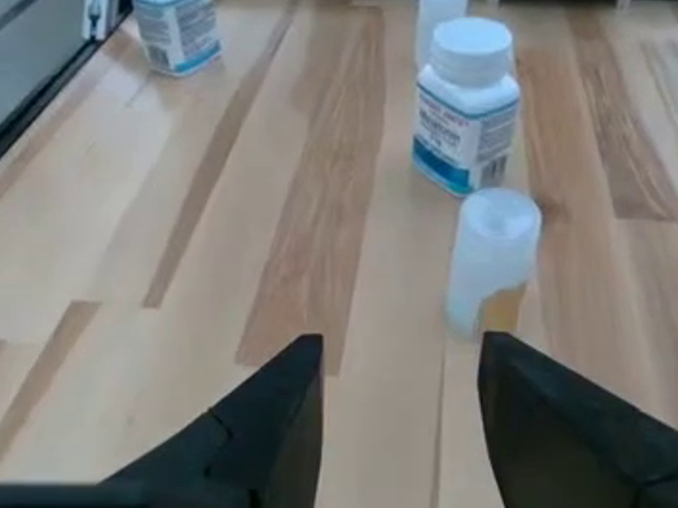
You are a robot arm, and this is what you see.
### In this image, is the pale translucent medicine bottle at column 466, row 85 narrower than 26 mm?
No.

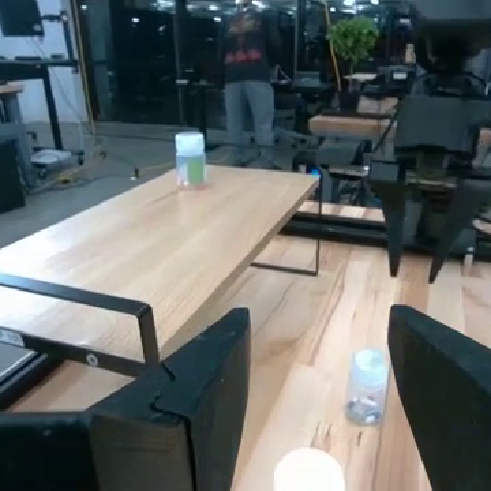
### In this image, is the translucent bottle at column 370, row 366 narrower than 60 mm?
Yes.

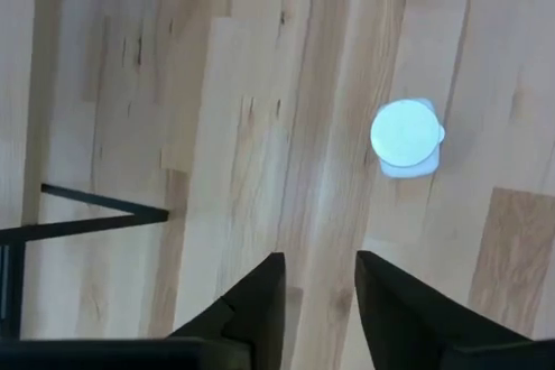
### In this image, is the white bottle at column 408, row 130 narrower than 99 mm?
Yes.

